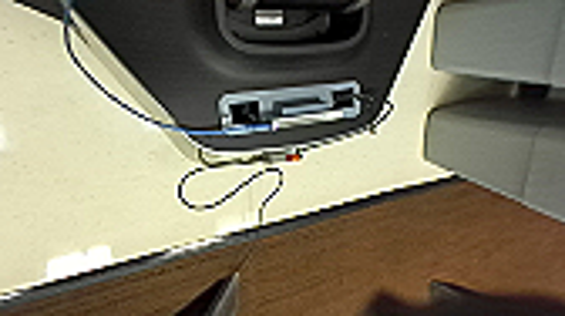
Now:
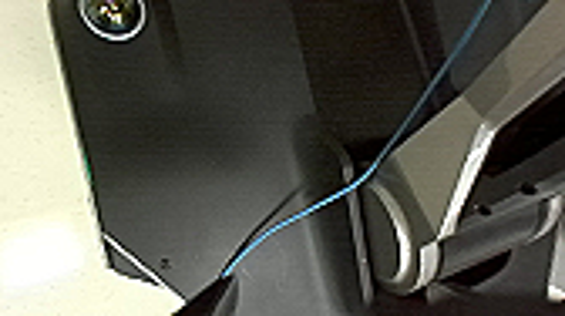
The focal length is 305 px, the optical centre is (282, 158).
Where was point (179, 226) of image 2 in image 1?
out of view
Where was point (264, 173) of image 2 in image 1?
out of view
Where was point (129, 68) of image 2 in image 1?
out of view
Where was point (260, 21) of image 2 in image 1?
out of view
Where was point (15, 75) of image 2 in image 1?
out of view
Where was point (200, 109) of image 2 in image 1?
out of view
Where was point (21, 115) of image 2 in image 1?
out of view
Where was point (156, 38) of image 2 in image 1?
out of view
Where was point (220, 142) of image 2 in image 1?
out of view
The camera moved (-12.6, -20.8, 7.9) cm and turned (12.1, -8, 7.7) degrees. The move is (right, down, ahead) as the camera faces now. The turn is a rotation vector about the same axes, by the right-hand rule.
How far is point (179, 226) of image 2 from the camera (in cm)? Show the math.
Match in image 1: out of view, so can't triangulate
Estimated depth ≈ 28.2 cm
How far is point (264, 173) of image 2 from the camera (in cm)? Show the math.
Match in image 1: out of view, so can't triangulate
Estimated depth ≈ 30.2 cm
